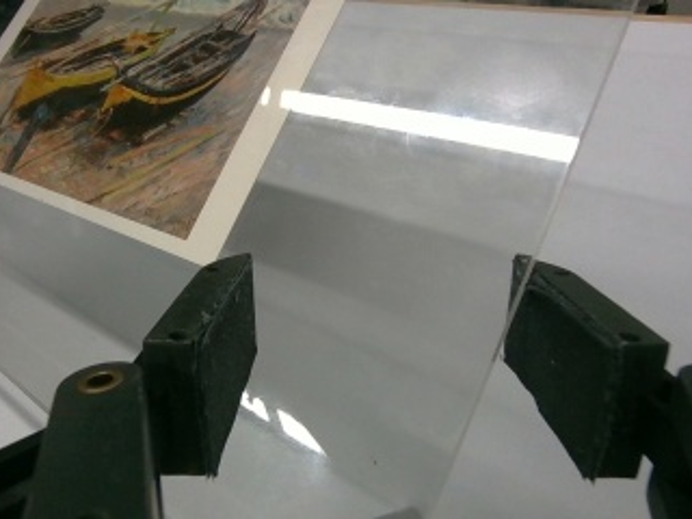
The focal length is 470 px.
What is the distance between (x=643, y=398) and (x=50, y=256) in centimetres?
27.9

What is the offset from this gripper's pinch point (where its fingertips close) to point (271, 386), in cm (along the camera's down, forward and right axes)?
(4.2, 6.8, -3.7)

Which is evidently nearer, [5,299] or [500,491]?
[500,491]

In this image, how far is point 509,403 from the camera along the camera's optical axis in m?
0.16

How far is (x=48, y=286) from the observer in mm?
240

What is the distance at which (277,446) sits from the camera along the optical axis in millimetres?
164

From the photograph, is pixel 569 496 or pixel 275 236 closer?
pixel 569 496

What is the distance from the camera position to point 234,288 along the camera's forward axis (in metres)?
0.09

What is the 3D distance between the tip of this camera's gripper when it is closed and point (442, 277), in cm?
9.6

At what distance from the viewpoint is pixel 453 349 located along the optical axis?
0.18 metres

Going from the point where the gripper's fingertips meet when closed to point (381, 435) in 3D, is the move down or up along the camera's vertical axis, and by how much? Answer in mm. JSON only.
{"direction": "down", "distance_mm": 54}

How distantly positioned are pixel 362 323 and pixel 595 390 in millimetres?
121

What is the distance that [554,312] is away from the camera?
8.9 centimetres

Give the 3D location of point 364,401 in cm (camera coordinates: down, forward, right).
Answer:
(5.1, 17.1, 0.7)

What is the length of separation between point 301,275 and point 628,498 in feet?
0.47

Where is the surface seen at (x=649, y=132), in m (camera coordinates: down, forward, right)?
(-0.066, 0.245, 0.159)

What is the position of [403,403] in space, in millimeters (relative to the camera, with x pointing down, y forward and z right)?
(51, 168, 20)

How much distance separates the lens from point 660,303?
0.582ft

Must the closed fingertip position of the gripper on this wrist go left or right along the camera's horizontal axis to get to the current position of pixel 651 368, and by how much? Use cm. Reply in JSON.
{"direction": "right", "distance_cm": 4.0}

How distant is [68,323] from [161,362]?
0.18 meters

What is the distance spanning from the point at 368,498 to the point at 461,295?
87mm

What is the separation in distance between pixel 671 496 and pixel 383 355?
4.74 inches

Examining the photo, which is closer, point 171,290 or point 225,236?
point 225,236

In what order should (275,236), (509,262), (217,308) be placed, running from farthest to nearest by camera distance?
(275,236), (509,262), (217,308)

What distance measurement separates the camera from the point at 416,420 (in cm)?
16.3

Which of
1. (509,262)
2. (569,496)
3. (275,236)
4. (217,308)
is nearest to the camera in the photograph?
(217,308)

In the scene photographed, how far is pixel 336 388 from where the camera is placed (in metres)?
0.18
